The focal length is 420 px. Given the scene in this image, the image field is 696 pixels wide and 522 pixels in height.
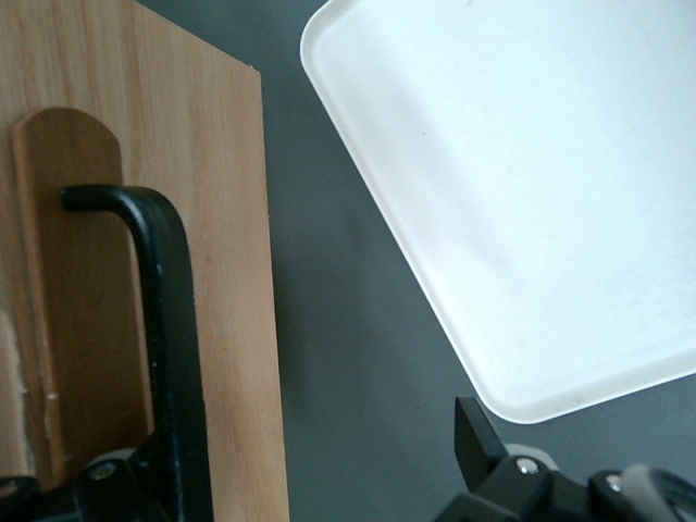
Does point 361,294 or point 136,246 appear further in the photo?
point 361,294

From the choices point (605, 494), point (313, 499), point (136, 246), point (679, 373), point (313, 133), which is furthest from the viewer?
point (313, 499)

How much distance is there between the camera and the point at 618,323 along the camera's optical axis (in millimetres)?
307

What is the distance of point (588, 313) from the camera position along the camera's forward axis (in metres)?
0.314

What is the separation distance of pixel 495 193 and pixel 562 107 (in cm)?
7.6

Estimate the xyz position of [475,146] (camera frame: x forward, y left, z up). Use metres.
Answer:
(0.328, -0.096, 0.090)

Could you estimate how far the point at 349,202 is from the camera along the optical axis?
1.229 ft

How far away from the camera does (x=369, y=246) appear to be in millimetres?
374

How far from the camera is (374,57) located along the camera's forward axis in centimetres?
34.6

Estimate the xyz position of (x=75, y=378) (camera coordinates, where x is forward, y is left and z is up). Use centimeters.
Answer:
(12.3, 8.2, -3.5)

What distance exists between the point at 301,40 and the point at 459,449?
1.153 feet

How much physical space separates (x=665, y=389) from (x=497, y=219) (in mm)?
174

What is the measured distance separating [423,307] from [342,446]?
0.552 feet

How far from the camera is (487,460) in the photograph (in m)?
0.102

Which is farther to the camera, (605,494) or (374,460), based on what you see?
(374,460)

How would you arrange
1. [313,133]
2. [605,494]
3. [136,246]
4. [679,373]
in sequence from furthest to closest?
[313,133]
[679,373]
[136,246]
[605,494]

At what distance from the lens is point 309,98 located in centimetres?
37.4

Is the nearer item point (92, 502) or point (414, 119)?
point (92, 502)

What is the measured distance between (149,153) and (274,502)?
0.172 meters

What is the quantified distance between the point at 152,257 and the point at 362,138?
10.88 inches

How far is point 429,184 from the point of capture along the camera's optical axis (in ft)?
1.130

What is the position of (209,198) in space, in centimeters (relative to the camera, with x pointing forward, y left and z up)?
(18.5, 6.4, 2.8)

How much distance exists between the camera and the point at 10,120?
0.377 feet
